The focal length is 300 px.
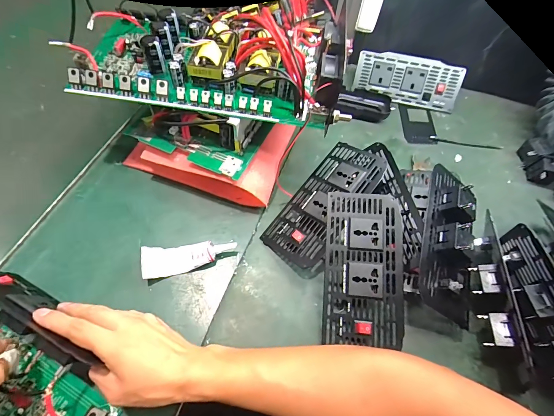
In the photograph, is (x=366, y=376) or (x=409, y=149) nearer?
(x=366, y=376)

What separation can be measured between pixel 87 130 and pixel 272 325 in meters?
0.459

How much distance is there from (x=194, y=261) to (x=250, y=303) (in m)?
0.089

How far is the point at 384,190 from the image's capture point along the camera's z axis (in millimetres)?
408

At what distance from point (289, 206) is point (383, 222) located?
5.10 inches

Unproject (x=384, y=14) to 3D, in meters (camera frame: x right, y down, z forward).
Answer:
(0.189, -0.339, 0.519)

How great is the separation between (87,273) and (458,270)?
45.7cm

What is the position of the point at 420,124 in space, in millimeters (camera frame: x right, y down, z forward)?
(259, -151, 535)

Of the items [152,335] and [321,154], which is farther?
[321,154]

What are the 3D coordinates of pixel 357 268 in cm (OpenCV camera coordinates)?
(9.6, 7.2, 35.3)

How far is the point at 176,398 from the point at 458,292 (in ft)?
1.010

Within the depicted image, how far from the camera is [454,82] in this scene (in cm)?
53.5

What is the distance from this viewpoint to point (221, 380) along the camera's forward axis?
0.923ft

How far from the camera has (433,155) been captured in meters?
0.492

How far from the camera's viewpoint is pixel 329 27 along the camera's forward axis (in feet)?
1.298

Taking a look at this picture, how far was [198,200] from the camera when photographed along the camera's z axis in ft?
1.457

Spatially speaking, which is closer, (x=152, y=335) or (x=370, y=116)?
(x=152, y=335)

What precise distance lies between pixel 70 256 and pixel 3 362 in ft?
0.470

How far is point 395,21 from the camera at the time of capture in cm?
56.9

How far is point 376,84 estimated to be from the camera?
0.559 meters

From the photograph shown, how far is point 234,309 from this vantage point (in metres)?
0.367

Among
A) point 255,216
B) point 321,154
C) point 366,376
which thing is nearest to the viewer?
point 366,376

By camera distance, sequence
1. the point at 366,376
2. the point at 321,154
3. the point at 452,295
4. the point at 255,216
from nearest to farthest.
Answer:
1. the point at 366,376
2. the point at 452,295
3. the point at 255,216
4. the point at 321,154
